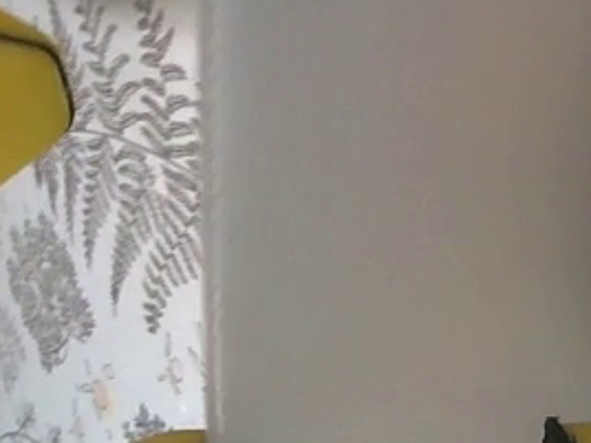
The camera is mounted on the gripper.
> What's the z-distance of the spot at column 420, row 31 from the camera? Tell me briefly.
Around 8.2 cm.
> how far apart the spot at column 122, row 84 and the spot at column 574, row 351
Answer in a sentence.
The distance is about 15.5 cm.
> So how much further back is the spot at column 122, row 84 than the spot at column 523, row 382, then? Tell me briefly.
Around 12.6 cm, I think.
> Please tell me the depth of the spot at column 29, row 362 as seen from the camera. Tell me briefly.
Around 32.3 cm.
